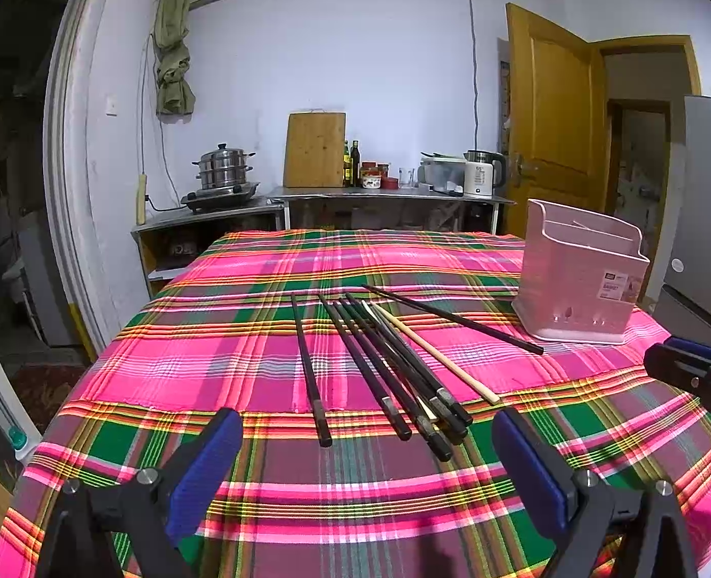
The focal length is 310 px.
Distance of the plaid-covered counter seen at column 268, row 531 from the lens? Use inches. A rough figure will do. 5 inches
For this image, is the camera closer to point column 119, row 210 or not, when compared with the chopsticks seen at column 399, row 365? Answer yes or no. No
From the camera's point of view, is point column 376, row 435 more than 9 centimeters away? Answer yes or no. Yes
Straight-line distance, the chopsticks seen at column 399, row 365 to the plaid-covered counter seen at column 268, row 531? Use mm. 168 millimeters
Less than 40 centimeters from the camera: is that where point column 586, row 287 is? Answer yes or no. Yes
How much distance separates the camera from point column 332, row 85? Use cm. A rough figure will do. 149 centimeters
